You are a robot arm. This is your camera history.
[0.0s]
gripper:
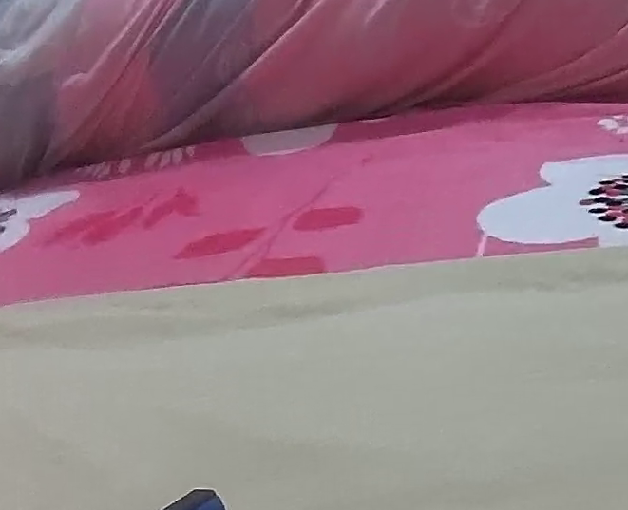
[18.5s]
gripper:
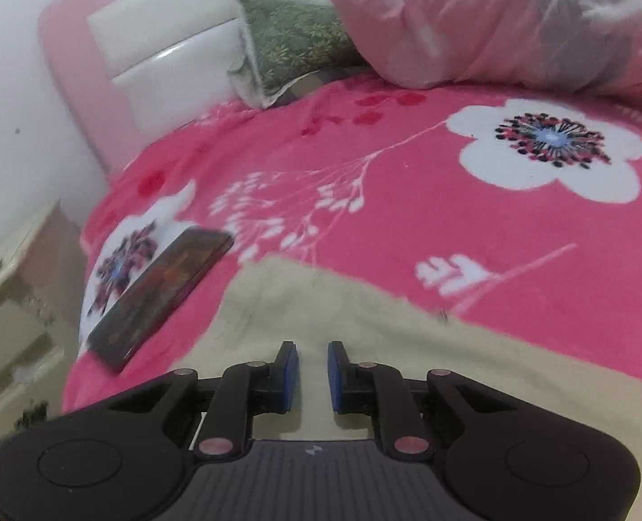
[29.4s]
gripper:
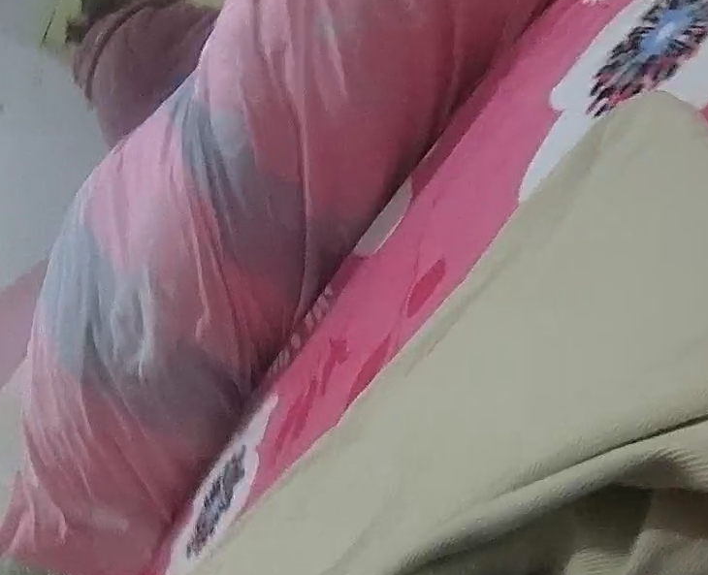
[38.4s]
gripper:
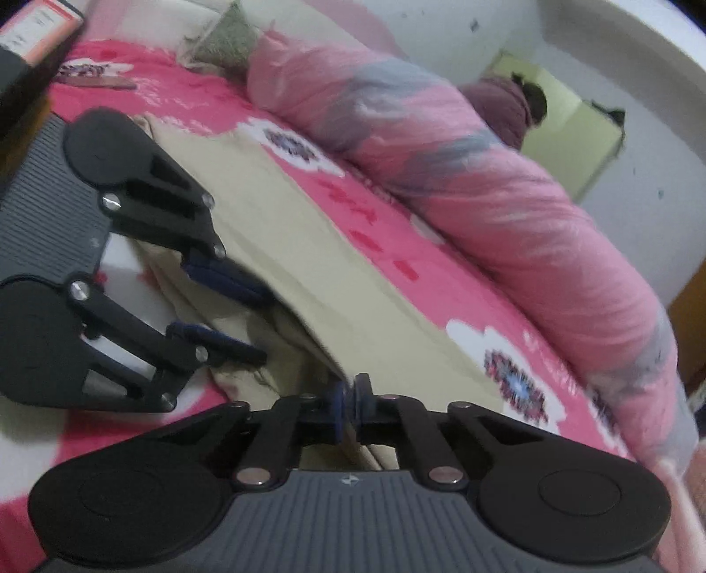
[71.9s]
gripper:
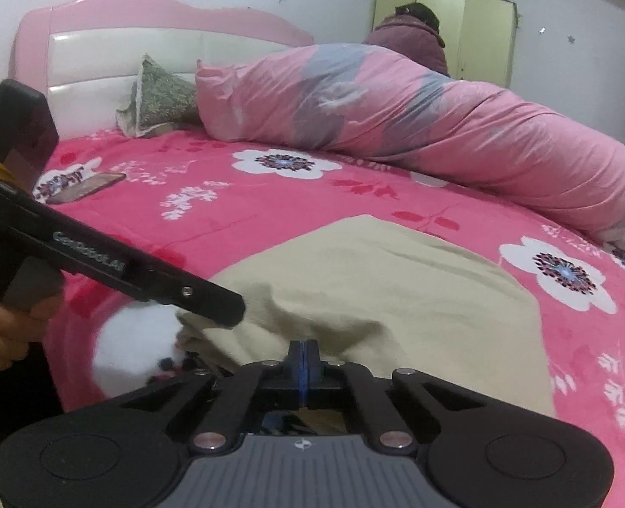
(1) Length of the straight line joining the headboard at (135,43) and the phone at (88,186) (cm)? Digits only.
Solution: 74.8
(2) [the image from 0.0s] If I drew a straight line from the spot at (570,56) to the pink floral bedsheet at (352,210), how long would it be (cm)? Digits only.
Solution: 30.5
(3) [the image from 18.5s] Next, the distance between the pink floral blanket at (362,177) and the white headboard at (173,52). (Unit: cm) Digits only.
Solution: 59.7
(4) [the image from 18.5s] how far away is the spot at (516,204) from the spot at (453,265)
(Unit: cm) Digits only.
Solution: 8.6
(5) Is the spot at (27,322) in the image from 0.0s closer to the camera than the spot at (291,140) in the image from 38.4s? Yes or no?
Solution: yes
